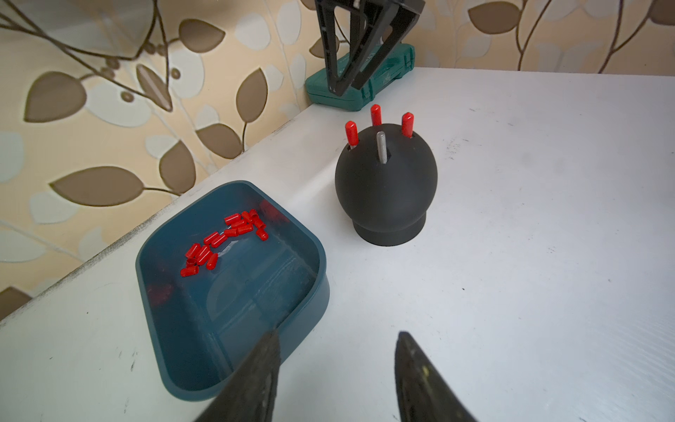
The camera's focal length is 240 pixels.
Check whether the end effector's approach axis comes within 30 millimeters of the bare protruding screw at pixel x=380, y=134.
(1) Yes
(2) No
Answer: 2
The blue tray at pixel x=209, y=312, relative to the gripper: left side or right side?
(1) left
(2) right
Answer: 1
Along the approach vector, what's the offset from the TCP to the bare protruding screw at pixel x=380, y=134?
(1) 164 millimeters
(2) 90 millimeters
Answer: 1
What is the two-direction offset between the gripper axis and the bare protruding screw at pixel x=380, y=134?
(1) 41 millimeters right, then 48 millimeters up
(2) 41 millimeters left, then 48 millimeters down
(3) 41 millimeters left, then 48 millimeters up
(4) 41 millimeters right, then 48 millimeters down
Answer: 1
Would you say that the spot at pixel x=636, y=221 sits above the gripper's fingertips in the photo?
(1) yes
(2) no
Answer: 1
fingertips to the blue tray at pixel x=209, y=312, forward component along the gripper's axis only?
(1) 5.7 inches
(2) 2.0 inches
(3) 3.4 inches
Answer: 1
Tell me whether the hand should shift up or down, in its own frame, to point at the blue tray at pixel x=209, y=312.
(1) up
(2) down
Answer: 2
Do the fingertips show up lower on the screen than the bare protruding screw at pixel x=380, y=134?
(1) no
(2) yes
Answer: 2
